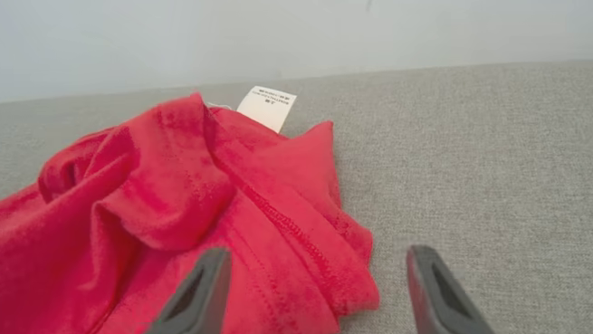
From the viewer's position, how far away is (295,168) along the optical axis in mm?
195

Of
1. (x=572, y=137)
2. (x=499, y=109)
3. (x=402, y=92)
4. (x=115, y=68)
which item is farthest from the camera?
(x=115, y=68)

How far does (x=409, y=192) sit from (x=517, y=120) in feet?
0.272

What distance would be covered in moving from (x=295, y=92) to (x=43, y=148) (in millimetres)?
166

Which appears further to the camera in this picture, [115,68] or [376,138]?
[115,68]

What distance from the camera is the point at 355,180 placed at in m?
0.220

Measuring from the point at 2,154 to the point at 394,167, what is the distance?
0.255 meters

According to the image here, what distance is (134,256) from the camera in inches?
6.74

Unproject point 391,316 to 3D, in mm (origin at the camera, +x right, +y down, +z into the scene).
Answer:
(35, 55, 158)

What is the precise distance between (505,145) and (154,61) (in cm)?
45.1

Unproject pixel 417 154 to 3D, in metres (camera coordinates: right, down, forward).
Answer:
(0.063, -0.007, 0.228)

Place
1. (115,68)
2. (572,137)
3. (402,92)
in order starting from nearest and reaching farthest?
1. (572,137)
2. (402,92)
3. (115,68)

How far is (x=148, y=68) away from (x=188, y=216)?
0.452m

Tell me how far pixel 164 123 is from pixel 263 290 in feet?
0.272

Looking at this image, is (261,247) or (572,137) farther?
(572,137)

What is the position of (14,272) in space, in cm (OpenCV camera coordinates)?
(-9.3, 3.5, 15.1)

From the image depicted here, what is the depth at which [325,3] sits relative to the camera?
0.467 metres

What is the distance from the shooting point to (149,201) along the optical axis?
0.540 feet

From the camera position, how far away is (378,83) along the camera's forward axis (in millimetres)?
300

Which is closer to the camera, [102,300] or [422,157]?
[102,300]

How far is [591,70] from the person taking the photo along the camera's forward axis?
27.1cm

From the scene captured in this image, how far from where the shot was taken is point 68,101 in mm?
361

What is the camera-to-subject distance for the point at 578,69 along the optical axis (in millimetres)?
275
